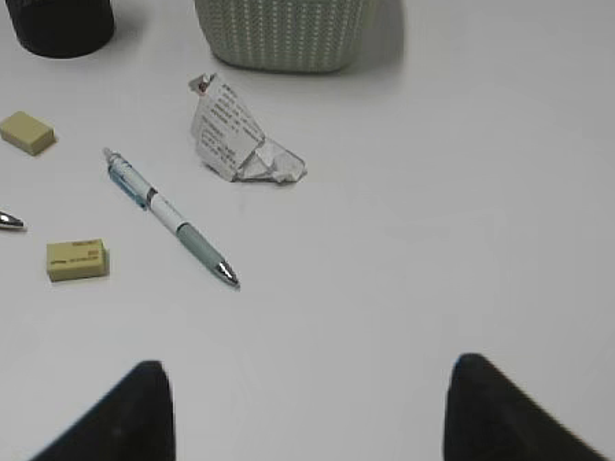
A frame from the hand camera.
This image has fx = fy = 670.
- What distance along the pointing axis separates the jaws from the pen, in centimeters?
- Approx. 30.5 cm.
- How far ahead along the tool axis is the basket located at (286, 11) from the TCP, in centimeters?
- Estimated 41.5 cm.
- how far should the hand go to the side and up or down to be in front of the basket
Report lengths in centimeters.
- 1.2 cm to the left and 4.0 cm up to line up with the basket.
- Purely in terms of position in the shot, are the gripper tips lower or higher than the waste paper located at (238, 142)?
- The gripper tips are lower in the shot.
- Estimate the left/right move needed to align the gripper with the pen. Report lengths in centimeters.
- 8.6 cm to the left, approximately.
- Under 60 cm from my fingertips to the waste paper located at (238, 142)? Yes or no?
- yes
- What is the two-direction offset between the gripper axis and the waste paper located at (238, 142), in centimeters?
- The in-plane displacement from the gripper axis to the waste paper located at (238, 142) amounts to 4.5 cm to the left and 3.7 cm down.
